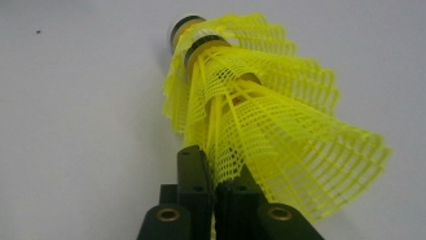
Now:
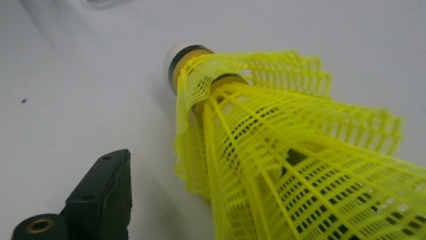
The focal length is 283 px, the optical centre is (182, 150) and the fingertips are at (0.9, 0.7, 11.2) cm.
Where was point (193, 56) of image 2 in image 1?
[191, 24]
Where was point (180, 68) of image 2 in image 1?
[180, 33]
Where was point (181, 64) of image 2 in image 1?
[181, 30]
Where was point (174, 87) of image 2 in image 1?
[173, 49]
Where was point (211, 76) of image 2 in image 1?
[199, 36]
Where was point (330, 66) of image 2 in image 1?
[298, 39]
